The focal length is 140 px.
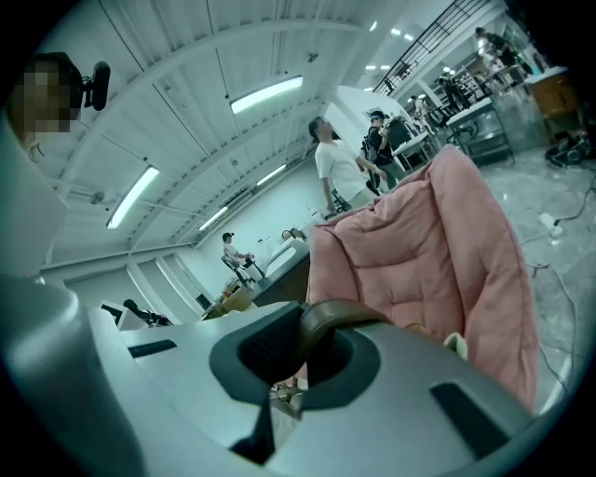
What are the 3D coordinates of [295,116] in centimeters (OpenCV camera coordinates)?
(-8.0, -262.0, 254.7)

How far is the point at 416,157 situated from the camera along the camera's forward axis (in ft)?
6.272

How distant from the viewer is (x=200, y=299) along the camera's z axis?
3.502 m

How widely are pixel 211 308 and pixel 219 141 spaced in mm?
3617

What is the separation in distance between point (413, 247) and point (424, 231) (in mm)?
58

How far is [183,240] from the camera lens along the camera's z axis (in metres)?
3.831

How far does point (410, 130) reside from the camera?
175.6cm

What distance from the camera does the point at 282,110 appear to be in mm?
2368

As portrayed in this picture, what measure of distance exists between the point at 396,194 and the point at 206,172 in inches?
127.05

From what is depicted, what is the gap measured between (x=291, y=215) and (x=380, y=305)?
155.69 inches

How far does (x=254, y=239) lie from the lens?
13.461ft

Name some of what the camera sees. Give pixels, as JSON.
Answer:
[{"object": "brown strap", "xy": [339, 314]}]

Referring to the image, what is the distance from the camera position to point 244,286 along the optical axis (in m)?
3.274

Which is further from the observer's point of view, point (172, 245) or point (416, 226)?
point (172, 245)

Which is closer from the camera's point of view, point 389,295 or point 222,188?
point 389,295

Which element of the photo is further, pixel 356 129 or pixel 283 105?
pixel 356 129

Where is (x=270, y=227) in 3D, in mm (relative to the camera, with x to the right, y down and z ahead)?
(-867, -251, 4170)

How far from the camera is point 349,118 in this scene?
7.644 ft
